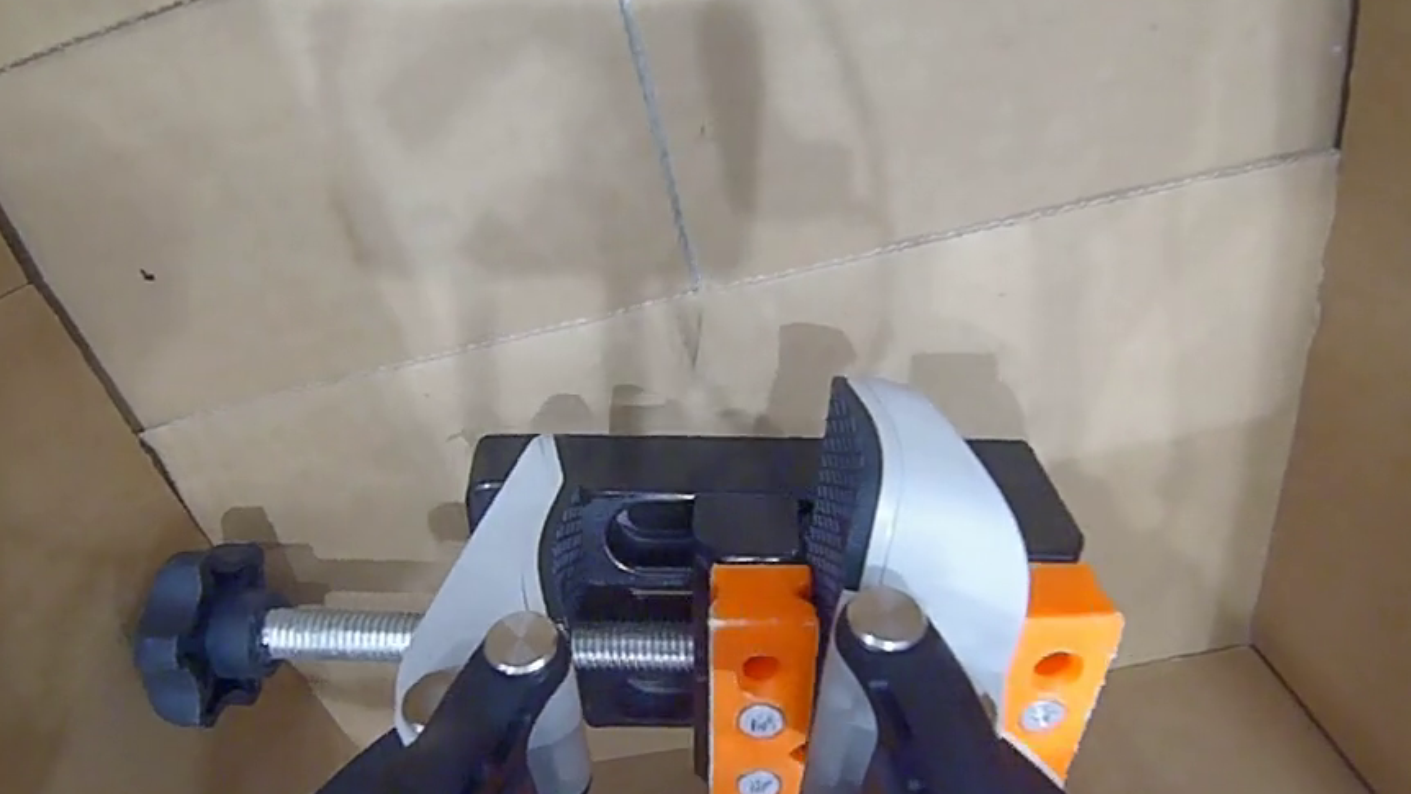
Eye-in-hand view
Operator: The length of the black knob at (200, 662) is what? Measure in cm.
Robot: 3.3cm.
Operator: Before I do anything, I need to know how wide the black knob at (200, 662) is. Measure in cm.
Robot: 2.2cm.
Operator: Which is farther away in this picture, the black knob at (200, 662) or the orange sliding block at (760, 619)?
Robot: The black knob.
